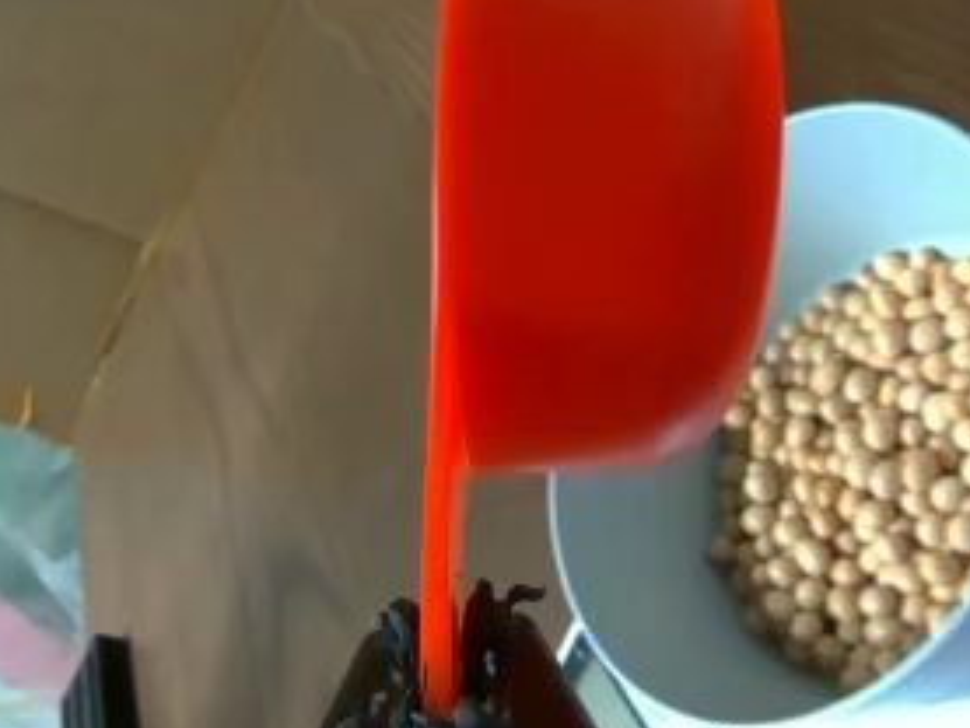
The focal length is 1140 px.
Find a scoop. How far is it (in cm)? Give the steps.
Pixel: (607, 187)
Endpoints: (436, 278), (765, 292)
Span in pixels = √((765 − 436)² + (292 − 278)²) = 329 px
True span ≈ 2.9 cm
Distance from the camera = focal length × true span ÷ span in pixels = 1140 × 2.9 ÷ 329 = 10.0 cm
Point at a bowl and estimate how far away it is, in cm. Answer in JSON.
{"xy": [894, 187], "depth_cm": 22.2}
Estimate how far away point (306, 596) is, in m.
0.533
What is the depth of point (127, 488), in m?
0.833
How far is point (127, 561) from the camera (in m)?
0.776
